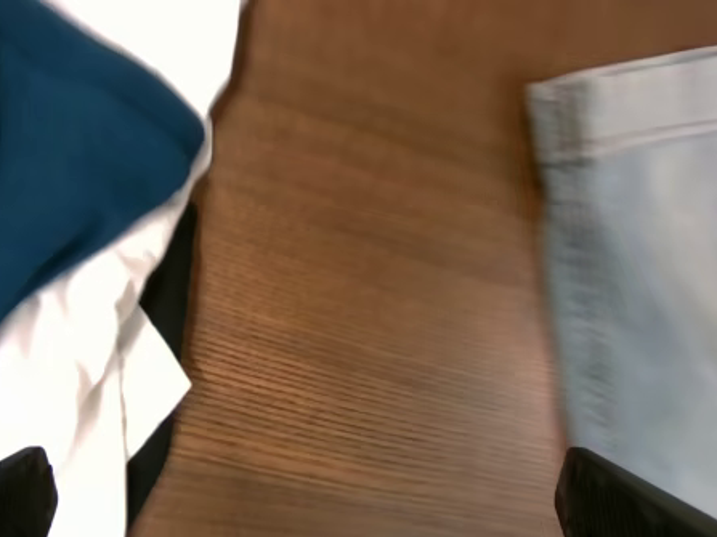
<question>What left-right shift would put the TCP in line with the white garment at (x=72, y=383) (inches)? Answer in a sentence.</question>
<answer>To line the gripper up with the white garment at (x=72, y=383), it needs to move 2.8 inches to the left.</answer>
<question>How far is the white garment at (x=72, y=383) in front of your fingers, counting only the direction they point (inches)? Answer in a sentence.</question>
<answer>The axial distance from the jaws to the white garment at (x=72, y=383) is 2.2 inches.</answer>
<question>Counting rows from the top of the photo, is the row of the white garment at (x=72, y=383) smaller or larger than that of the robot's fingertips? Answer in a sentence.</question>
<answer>The row number is smaller for the white garment at (x=72, y=383).</answer>
